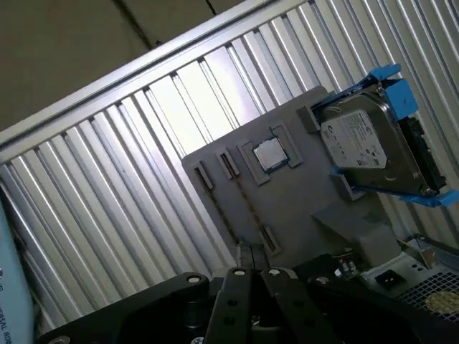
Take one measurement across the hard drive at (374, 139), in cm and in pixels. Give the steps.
True size ≈ 10.1 cm
Edge pixels: (353, 89), (397, 192)
Size in the image = sqrt((397 - 353)^2 + (192 - 89)^2) = 112 px
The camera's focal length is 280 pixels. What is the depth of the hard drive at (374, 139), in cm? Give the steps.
Depth = focal length * true size / size in the image = 280 * 10.1 / 112 = 25.2 cm
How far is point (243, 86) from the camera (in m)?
0.359
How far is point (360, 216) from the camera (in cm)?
36.7
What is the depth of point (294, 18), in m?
0.355
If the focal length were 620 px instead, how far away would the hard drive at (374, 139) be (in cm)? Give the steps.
Depth = focal length * true size / size in the image = 620 * 10.1 / 112 = 55.9 cm
